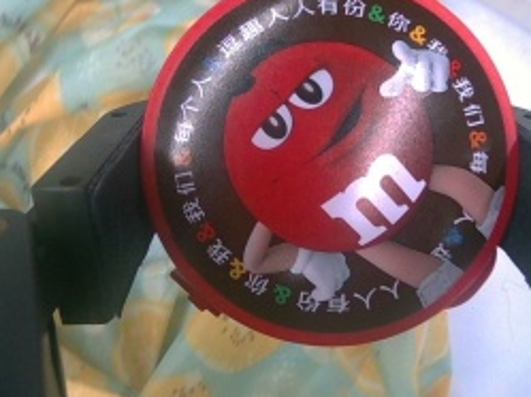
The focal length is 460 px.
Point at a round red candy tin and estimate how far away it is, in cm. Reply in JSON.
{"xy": [329, 146], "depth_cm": 8.7}
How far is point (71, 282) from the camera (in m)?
0.075
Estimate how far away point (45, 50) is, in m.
0.217
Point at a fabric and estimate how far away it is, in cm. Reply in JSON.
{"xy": [15, 37], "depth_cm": 20.3}
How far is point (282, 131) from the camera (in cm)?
8.8
